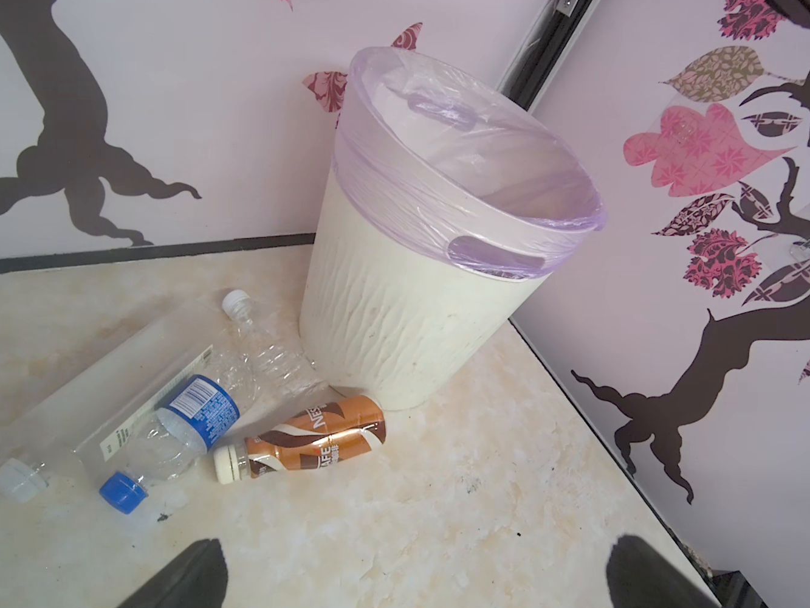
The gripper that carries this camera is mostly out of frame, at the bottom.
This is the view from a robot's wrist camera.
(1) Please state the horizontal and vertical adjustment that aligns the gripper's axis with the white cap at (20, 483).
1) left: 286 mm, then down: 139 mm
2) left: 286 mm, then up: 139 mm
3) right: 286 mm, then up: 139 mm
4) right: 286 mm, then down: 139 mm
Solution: 1
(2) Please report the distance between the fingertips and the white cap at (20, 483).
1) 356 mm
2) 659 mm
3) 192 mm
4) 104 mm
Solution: 1
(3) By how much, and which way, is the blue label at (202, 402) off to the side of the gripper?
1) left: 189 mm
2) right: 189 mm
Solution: 1
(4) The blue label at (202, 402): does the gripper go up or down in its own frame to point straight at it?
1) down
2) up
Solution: 1
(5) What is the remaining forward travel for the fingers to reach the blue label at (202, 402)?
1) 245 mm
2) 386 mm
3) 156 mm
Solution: 1
